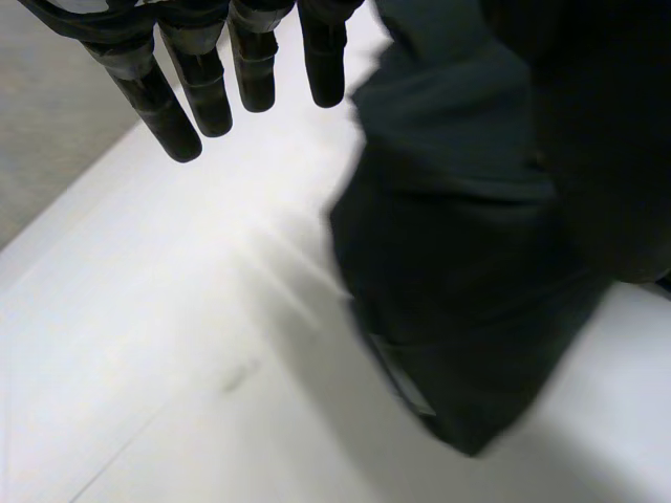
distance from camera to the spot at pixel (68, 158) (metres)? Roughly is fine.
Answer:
Estimated at 0.64 m.
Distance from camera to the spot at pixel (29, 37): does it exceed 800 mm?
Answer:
no
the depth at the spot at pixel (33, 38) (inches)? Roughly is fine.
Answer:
Roughly 22 in from the viewpoint.
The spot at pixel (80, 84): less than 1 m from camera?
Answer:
yes
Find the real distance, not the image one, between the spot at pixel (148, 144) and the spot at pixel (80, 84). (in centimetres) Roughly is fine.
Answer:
Close to 12 cm.
